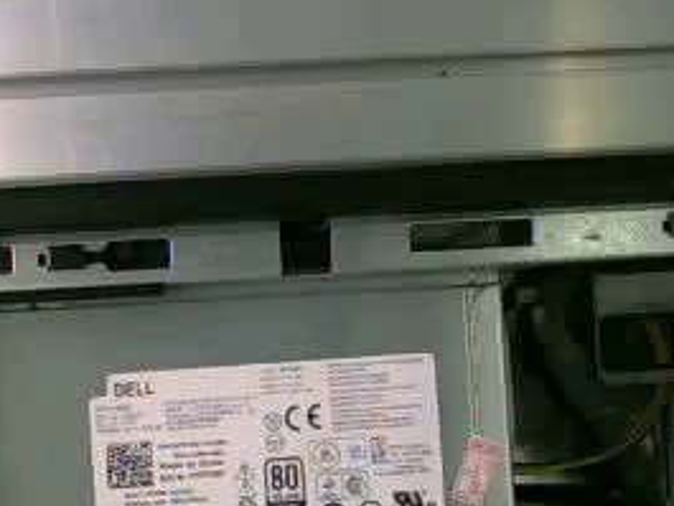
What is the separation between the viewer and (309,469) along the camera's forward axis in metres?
0.220

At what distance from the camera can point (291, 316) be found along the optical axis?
22.3 centimetres

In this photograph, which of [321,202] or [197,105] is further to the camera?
[197,105]

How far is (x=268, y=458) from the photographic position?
0.220 m

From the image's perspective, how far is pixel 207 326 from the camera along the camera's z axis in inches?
8.68

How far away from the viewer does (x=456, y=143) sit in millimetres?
397

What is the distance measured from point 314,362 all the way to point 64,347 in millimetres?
55

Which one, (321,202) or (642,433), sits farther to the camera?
(642,433)

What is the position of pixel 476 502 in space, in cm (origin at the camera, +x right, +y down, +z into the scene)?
(3.1, 5.5, 22.4)

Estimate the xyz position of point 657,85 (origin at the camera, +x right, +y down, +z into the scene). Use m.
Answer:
(0.122, -0.064, 0.408)

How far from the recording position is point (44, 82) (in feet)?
1.247

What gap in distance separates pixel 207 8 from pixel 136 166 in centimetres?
6.6

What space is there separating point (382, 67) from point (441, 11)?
0.104 ft

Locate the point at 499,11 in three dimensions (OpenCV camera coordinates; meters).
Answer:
(0.062, -0.092, 0.404)

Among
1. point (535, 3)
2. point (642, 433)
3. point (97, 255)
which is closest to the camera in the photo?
point (97, 255)

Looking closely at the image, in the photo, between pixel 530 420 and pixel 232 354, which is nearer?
pixel 232 354

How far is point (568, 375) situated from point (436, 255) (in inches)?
7.18

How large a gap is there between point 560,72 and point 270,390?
23.1cm

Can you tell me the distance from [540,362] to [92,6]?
0.216 metres

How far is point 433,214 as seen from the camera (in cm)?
22.0

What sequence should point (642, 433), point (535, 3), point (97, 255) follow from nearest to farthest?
point (97, 255), point (642, 433), point (535, 3)

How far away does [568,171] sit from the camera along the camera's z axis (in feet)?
0.737

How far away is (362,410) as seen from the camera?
0.223 metres
